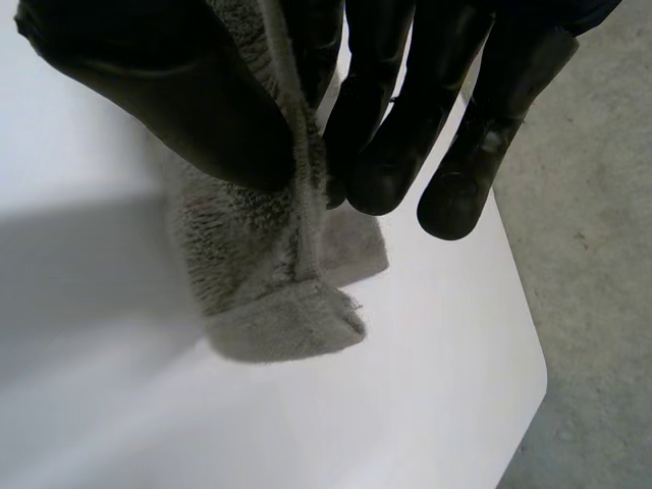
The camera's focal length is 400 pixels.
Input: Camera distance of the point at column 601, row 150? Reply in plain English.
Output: 578 mm or so.
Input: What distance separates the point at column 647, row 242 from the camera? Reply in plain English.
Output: 565 mm, roughly.
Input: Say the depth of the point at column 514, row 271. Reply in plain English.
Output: Maybe 685 mm.
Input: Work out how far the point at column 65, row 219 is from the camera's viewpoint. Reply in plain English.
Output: Looks like 237 mm.
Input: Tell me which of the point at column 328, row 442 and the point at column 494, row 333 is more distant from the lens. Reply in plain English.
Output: The farther one is the point at column 494, row 333.
